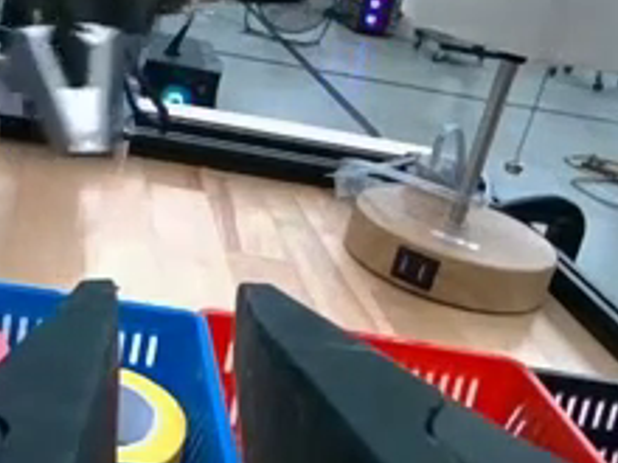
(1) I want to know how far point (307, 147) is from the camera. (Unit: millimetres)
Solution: 839 millimetres
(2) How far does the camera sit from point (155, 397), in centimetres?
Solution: 34 centimetres
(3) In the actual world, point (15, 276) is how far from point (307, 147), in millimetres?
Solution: 388 millimetres
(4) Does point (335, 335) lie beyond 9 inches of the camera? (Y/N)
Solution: N
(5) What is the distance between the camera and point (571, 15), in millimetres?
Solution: 572 millimetres
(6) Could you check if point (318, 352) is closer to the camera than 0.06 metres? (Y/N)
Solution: N
